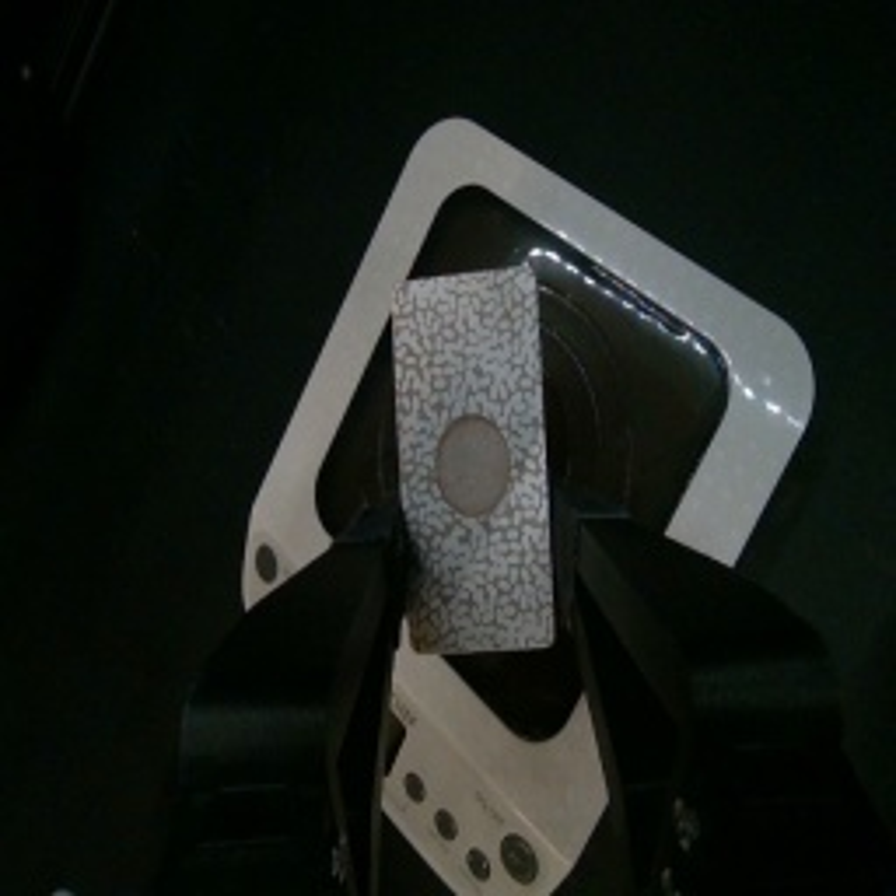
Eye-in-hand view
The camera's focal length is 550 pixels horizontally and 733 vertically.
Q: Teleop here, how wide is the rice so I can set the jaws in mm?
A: 35
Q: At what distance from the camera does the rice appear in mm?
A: 129
